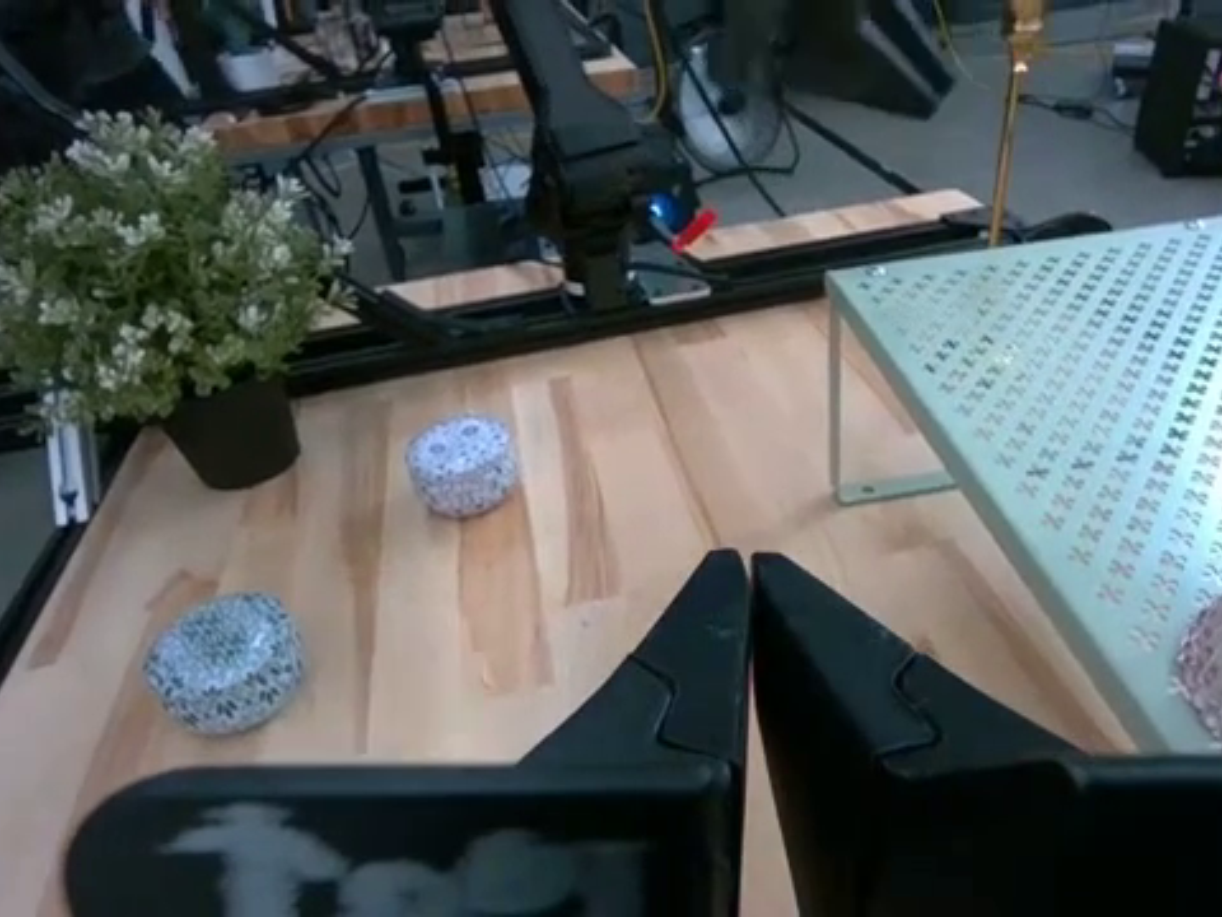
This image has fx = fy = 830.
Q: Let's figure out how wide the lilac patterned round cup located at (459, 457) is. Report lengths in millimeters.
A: 59 mm
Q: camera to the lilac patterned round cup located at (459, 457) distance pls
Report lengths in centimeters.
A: 47.9 cm
